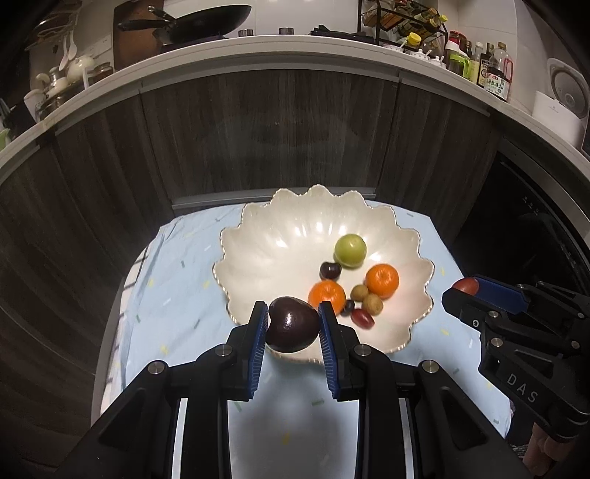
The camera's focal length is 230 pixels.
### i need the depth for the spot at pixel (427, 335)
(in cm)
Depth: 25.9 cm.

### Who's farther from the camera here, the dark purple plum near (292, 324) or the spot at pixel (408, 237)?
The spot at pixel (408, 237) is further.

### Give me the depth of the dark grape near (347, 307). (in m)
Depth: 0.272 m.

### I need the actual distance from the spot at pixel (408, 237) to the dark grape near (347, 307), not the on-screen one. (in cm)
Close to 14.4 cm.

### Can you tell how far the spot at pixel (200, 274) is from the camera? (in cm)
That's 32.5 cm.

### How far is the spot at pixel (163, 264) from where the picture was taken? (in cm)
Depth: 33.3 cm.

